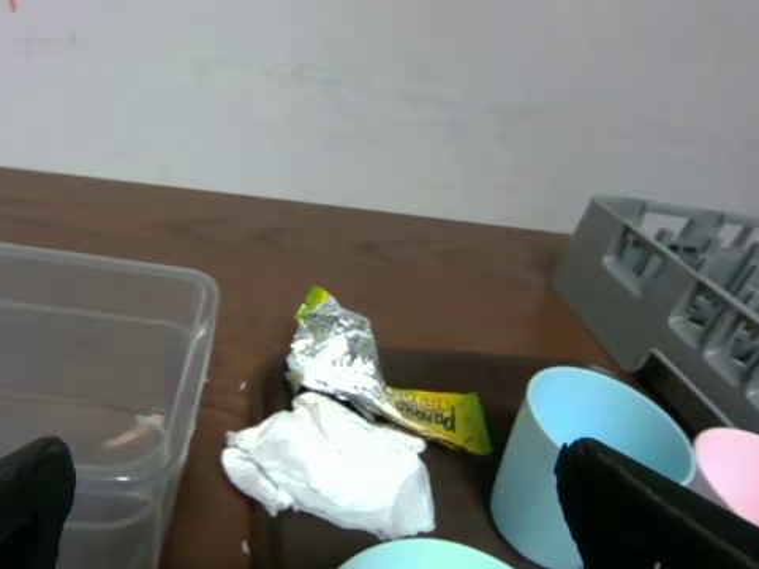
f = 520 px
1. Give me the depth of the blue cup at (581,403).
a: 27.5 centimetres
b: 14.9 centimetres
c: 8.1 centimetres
a
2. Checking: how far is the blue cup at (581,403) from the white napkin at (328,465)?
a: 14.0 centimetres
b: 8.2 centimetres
a
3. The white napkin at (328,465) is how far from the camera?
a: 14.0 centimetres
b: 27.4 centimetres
b
